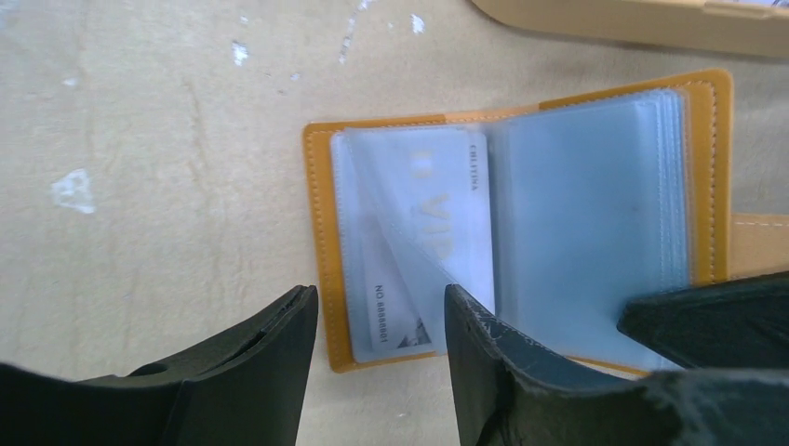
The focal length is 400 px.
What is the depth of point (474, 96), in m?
0.166
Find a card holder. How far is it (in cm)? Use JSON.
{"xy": [683, 102], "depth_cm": 11.5}
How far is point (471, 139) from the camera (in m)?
0.156
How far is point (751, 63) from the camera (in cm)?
17.5
